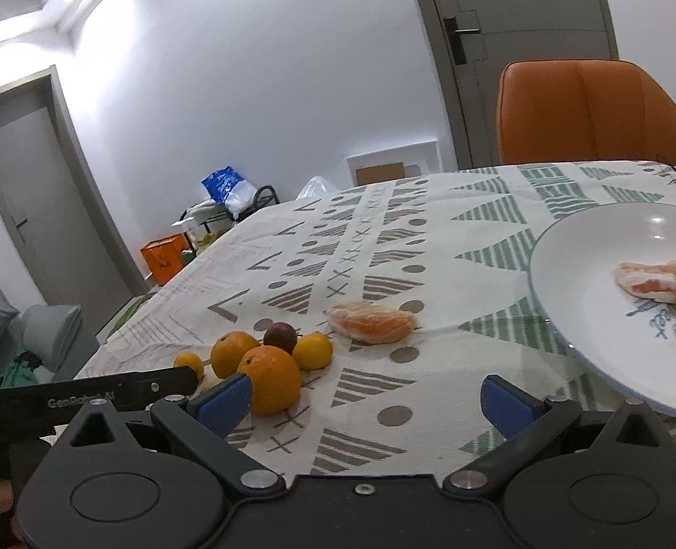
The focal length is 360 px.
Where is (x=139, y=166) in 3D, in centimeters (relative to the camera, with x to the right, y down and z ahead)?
(-142.3, -77.4, 218.7)

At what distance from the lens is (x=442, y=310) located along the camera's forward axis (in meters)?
0.24

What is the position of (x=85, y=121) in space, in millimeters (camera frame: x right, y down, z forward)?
(-1959, -1186, 2040)

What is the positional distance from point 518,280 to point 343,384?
0.14m

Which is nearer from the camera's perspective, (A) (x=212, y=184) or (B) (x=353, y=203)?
(B) (x=353, y=203)

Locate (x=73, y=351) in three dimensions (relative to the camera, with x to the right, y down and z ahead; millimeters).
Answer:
(-1165, 315, 1219)

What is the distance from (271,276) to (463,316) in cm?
20.2

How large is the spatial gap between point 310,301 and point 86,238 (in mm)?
2748

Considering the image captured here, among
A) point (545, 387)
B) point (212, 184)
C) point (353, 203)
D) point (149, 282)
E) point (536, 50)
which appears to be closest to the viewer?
point (545, 387)

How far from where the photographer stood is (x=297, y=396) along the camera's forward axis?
0.669 ft

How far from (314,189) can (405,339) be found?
155.2 centimetres

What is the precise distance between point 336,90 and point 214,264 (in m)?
1.43

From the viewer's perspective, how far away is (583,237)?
0.694 ft

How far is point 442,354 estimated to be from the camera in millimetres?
205

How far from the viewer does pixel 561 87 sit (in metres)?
0.56

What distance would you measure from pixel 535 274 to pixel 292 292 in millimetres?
202

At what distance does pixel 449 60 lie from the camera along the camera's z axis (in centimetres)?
133.1

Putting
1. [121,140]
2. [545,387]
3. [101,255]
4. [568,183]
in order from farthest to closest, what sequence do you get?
[101,255] → [121,140] → [568,183] → [545,387]

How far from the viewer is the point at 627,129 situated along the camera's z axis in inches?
20.60

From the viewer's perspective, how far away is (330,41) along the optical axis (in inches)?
56.84

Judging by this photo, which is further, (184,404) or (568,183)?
(568,183)

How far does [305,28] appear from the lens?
4.704ft

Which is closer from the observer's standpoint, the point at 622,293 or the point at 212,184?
the point at 622,293
